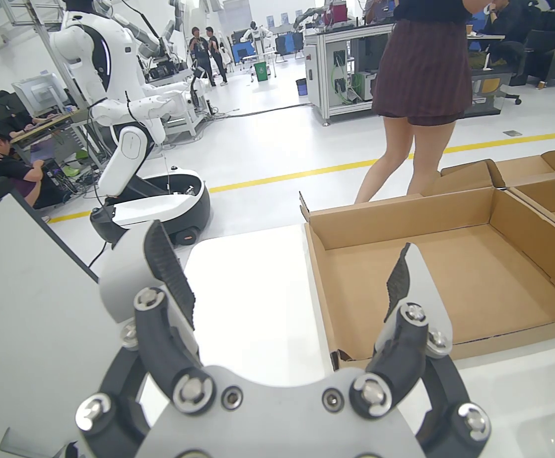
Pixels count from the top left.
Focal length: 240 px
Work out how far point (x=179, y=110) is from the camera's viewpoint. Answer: about 1.06 metres
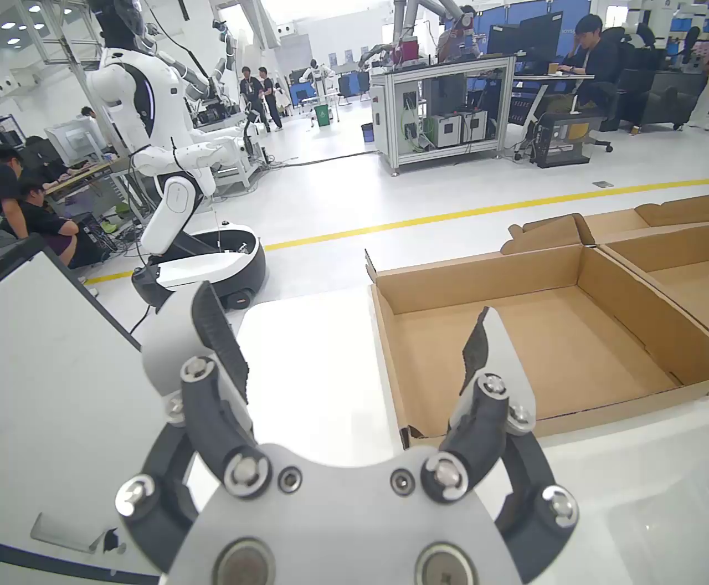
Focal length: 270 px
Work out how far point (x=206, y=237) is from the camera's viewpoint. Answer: about 1.67 metres
